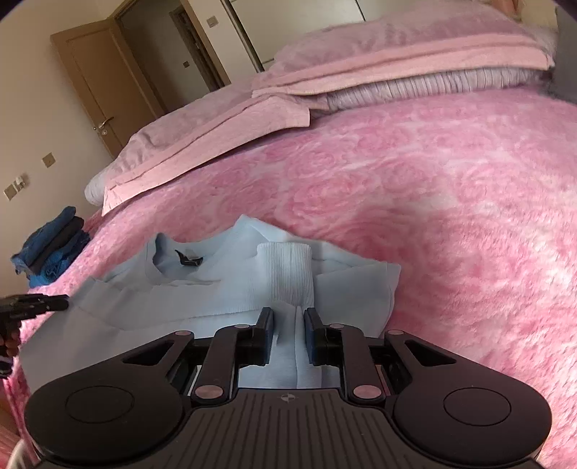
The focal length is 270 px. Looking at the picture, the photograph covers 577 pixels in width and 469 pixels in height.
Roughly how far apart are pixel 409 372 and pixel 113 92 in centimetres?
232.0

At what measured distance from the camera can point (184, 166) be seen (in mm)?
640

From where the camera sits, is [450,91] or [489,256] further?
[450,91]

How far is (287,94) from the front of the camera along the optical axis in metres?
0.521

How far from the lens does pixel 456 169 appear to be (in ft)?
0.788

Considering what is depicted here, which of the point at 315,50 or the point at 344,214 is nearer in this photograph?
the point at 344,214

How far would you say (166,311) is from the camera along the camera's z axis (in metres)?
0.202

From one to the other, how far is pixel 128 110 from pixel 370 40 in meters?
1.906

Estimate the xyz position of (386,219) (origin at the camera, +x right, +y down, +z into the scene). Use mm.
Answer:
(89, -27, 231)

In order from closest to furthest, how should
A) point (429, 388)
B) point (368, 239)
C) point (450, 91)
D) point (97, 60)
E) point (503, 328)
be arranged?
point (429, 388) < point (503, 328) < point (368, 239) < point (450, 91) < point (97, 60)

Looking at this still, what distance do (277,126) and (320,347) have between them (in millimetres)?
538

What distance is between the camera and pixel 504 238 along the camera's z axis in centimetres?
15.6

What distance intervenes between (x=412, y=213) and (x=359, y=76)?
0.399m

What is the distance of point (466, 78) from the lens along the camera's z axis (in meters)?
0.373

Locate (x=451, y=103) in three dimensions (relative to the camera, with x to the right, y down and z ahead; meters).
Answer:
(0.302, -0.267, 0.378)

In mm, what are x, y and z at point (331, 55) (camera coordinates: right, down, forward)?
(99, -433, 485)

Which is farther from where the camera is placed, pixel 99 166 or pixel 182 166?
pixel 99 166

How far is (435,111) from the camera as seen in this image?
0.371 meters

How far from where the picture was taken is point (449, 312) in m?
0.140

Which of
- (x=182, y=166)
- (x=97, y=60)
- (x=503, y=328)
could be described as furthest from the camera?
(x=97, y=60)

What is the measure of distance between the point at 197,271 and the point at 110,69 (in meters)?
2.279

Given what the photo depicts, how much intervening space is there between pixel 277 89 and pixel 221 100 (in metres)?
0.233

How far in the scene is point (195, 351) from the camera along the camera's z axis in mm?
81
